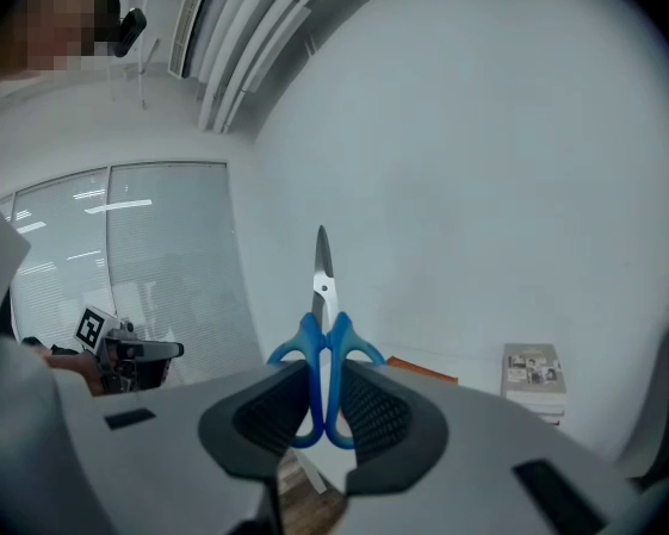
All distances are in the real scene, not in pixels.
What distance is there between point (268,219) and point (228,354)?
around 4.0 ft

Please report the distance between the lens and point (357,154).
around 2.4 ft

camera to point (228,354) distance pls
around 4.3 ft

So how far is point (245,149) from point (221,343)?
around 6.1 ft

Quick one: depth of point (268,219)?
around 4.7 ft

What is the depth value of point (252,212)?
around 5.0 ft

